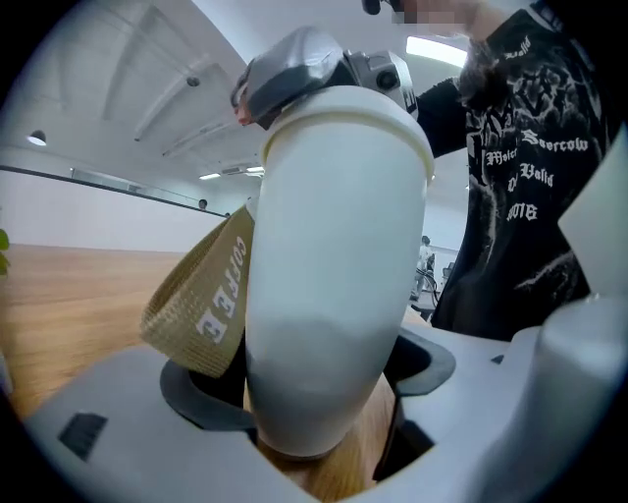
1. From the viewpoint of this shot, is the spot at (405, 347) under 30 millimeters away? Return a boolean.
False
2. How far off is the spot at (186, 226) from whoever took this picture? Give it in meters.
Around 0.634 meters.
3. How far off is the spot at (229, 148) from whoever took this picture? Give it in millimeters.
Around 3633 millimeters.
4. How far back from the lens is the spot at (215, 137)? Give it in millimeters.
Around 3065 millimeters.
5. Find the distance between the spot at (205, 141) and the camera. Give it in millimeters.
Around 3184 millimeters.
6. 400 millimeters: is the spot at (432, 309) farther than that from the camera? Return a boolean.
True
